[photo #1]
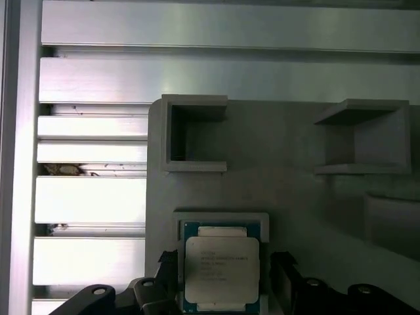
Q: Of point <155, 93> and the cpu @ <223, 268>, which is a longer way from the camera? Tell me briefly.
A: That would be point <155, 93>.
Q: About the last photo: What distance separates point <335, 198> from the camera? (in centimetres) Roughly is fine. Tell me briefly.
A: Its depth is about 17 cm.
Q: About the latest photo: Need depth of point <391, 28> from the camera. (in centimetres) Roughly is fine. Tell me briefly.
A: It's 18 cm away.
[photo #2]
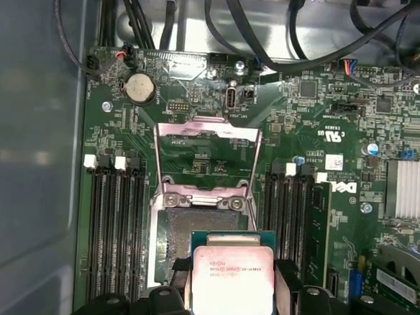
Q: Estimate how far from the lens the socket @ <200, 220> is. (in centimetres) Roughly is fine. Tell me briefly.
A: Close to 20 cm.
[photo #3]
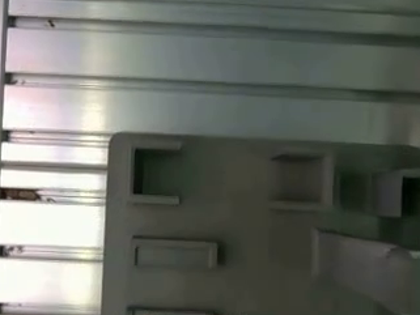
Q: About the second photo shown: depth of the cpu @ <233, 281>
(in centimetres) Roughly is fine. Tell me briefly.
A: The camera is 14 cm from the cpu @ <233, 281>.
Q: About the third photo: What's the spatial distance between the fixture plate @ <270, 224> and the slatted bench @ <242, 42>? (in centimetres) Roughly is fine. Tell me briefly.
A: Around 13 cm.
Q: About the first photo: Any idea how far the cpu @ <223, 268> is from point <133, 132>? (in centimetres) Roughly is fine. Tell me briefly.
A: Roughly 10 cm in a straight line.
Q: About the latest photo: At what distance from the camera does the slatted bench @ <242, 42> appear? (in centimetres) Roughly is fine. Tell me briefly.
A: That's 37 cm.
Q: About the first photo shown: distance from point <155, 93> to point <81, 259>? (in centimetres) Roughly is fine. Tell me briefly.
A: Around 12 cm, point to point.
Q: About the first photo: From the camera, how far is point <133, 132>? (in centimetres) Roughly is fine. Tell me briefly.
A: Approximately 17 cm.
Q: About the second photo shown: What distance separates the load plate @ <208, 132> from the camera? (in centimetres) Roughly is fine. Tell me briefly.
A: 21 cm or so.
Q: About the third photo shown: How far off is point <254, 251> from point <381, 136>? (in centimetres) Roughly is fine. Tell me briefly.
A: Straight line: 12 cm.
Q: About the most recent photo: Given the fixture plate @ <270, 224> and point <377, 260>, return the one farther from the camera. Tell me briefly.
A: I think the fixture plate @ <270, 224>.
